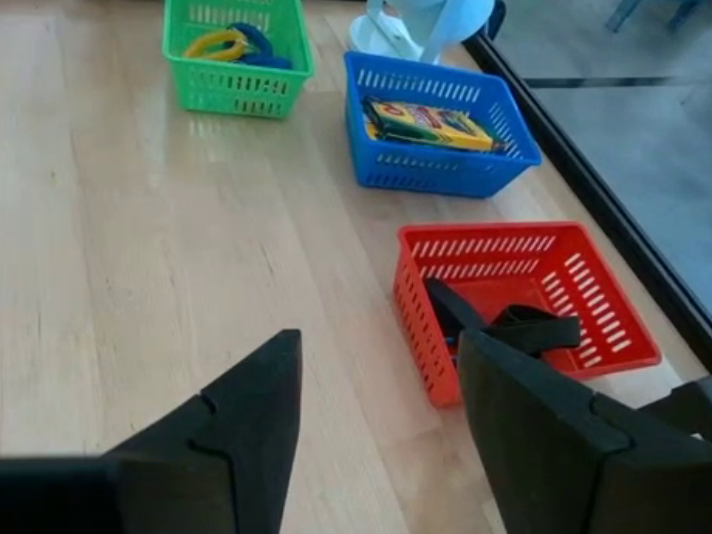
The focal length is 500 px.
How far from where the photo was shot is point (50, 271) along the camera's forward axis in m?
0.298

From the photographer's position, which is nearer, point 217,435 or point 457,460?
point 217,435

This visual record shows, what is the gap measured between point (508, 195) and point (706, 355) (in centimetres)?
20.3

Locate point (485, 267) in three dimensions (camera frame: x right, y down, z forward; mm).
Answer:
(96, 0, 378)

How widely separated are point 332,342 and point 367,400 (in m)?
0.043

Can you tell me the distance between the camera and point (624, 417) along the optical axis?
0.068 meters

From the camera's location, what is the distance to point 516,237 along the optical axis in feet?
1.189

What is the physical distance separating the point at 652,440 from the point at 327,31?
55.1 centimetres

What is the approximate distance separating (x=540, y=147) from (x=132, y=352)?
0.433 meters

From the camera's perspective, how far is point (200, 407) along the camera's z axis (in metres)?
0.069

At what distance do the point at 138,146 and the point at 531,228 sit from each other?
295 mm

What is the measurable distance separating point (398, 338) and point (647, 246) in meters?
0.260

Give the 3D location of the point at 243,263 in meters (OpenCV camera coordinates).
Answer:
(-0.077, -0.002, 0.341)

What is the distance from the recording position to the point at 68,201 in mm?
329

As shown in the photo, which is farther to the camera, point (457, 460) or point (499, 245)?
point (499, 245)

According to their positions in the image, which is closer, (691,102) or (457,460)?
(457,460)

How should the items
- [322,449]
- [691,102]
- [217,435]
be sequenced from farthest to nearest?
[691,102], [322,449], [217,435]

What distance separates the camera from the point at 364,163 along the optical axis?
1.280ft

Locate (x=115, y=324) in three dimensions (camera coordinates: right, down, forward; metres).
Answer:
(-0.142, 0.034, 0.292)

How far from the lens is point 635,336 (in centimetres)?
33.4

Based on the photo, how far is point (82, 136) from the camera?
1.194 ft

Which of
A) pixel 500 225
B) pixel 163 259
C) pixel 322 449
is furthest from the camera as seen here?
pixel 500 225

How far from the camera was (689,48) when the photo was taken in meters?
3.084
